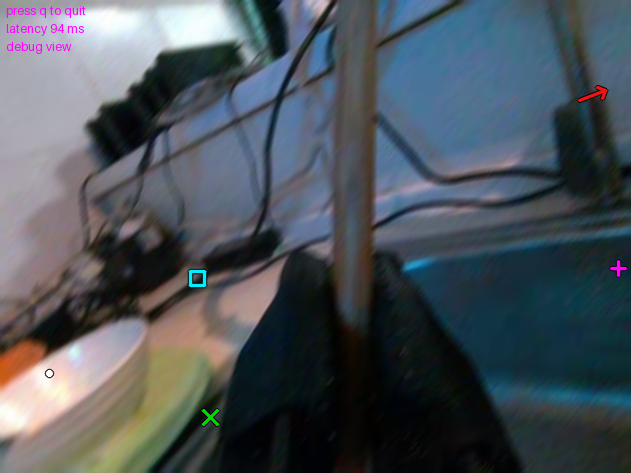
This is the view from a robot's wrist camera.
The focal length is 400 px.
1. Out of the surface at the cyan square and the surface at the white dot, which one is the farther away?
surface at the cyan square
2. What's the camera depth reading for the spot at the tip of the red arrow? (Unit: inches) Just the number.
13.0
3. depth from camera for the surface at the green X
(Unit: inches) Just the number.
12.0
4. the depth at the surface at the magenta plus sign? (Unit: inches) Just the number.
11.7
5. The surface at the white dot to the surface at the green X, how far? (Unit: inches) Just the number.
7.1
